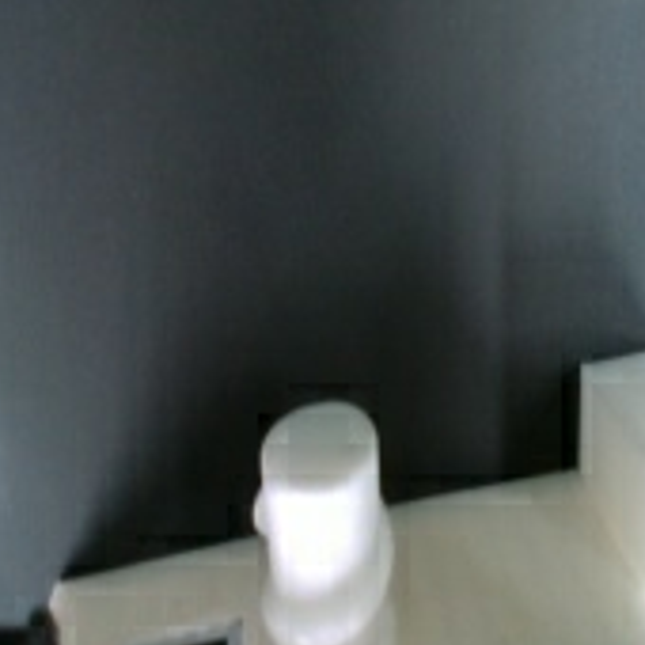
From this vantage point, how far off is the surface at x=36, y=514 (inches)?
The surface at x=36, y=514 has a depth from the camera of 5.1 in.
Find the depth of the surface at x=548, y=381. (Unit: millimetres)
The estimated depth of the surface at x=548, y=381 from the camera is 135 mm.
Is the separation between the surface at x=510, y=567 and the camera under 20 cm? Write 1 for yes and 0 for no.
1
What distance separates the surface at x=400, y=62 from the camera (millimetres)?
The surface at x=400, y=62 has a depth from the camera of 120 mm.
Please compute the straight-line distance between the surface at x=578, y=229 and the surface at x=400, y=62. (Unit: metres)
From the surface at x=578, y=229 to the surface at x=400, y=62 it is 0.044 m.
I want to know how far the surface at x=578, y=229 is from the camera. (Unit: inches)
The range from the camera to the surface at x=578, y=229 is 5.1 in.
